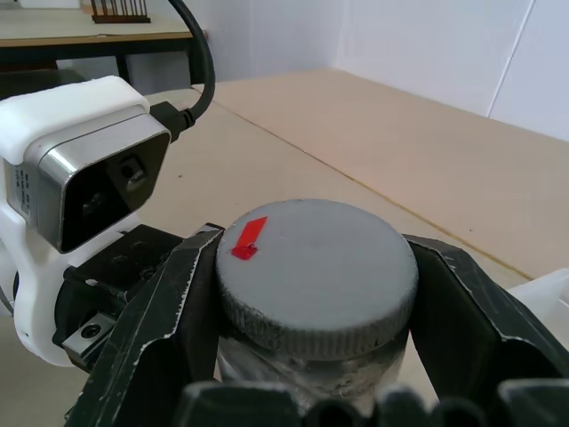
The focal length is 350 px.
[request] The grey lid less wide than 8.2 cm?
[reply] Yes
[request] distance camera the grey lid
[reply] Around 7.4 cm
